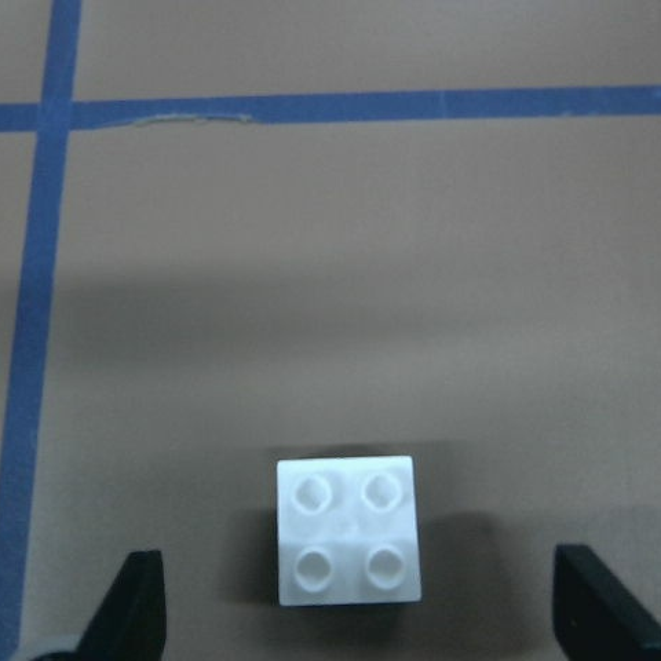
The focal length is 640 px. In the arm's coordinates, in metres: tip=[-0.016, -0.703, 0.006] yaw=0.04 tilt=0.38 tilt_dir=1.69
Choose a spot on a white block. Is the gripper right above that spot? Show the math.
White block: at (346, 510)
Where the gripper would land: (354, 561)
Offset right in the image ≈ -0.001 m
Offset up in the image ≈ 0.013 m
Image right, in the arm's axes = (cos(yaw), sin(yaw)) = (cos(0.04), sin(0.04)) = (0.999, 0.040)
Image up, in the arm's axes = (-sin(yaw), cos(yaw)) = (-0.040, 0.999)
Move = offset right * image right + offset up * image up = -0.001 * (0.999, 0.040) + 0.013 * (-0.040, 0.999) = (-0.002, 0.013) m
New position = tip + move = (-0.016, -0.703) + (-0.002, 0.013) = (-0.018, -0.690) m
Distance to move = sqrt((-0.002)^2 + 0.013^2) = 0.013 m
Lined up (within 0.02 m)? 0.013 < 0.02, so yes
